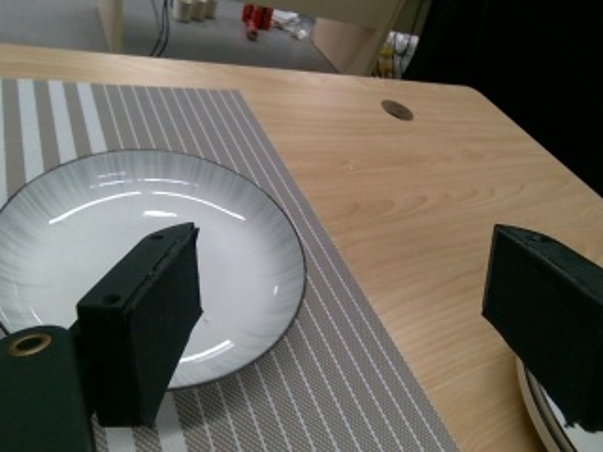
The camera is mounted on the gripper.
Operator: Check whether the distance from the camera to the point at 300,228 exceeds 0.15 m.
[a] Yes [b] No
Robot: a
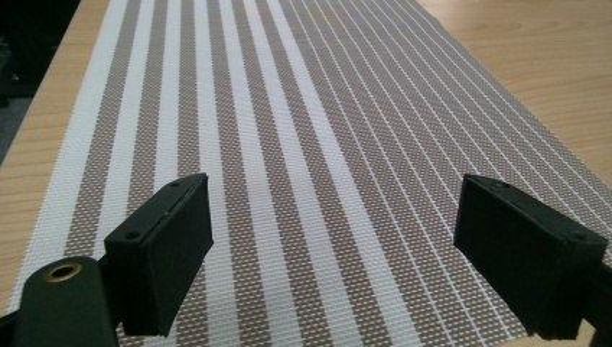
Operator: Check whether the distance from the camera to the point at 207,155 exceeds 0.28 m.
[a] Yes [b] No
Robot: b
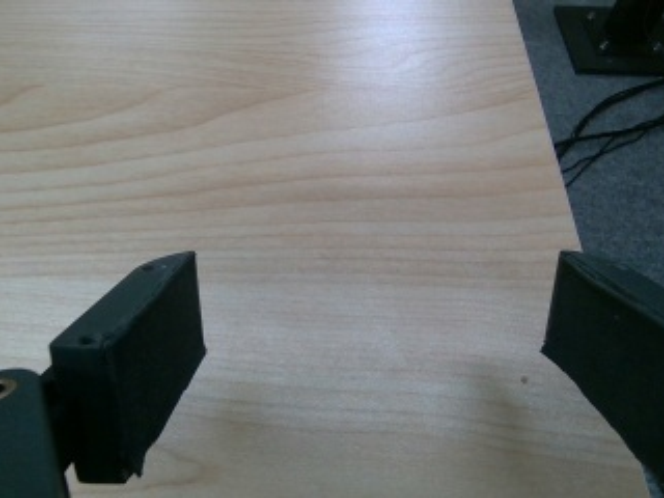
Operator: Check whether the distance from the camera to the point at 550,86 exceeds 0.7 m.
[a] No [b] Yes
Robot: b
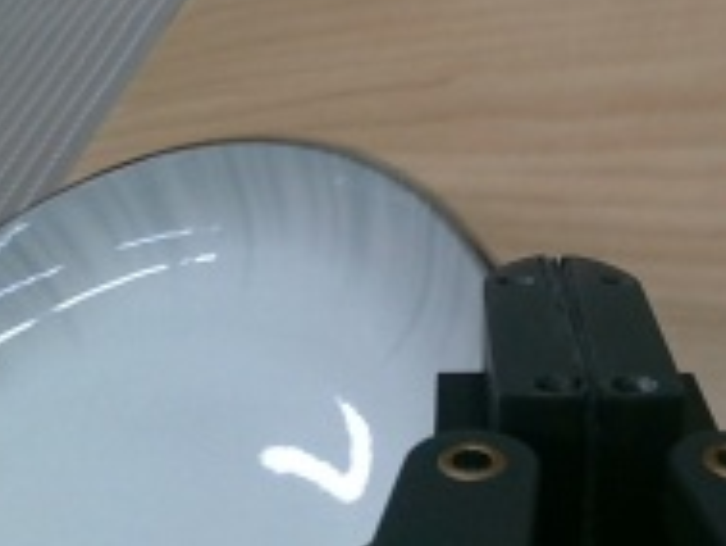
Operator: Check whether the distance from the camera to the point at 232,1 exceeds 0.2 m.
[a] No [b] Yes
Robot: b
